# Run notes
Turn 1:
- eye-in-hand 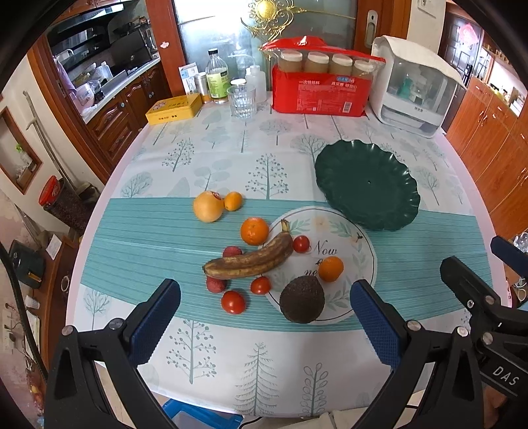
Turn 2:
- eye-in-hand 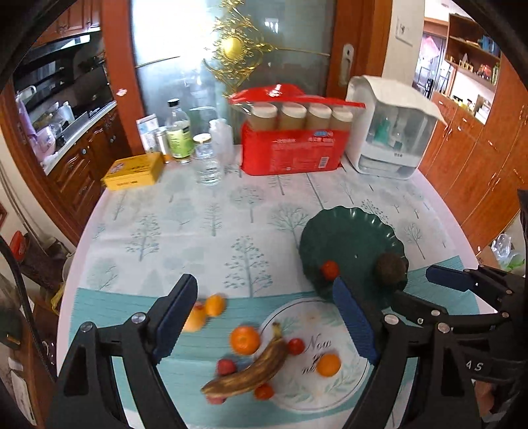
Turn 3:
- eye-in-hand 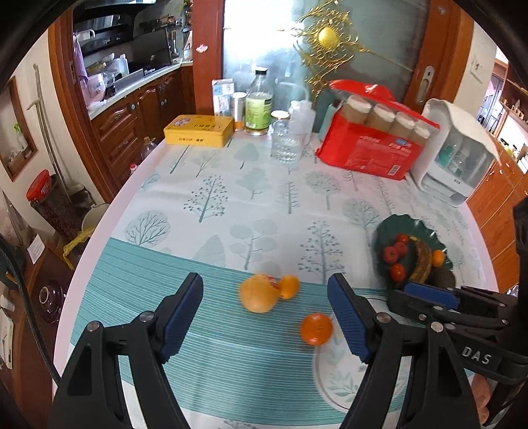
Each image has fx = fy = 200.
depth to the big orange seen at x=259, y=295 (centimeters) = 24
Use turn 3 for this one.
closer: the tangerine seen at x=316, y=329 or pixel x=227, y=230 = tangerine seen at x=316, y=329
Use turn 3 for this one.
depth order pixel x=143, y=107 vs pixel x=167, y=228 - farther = pixel x=143, y=107
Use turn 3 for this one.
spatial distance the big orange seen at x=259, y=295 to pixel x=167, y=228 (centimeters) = 21
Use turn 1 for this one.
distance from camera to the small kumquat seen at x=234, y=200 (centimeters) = 35
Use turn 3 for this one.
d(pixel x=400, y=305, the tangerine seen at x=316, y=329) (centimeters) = 14
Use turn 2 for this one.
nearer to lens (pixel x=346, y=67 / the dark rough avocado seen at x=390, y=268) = dark rough avocado seen at x=390, y=268
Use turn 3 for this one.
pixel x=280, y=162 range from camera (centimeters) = 48
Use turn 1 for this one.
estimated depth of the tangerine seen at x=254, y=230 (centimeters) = 31
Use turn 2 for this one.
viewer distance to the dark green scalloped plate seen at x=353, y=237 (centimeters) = 40
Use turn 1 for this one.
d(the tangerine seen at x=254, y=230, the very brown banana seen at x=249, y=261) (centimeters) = 5
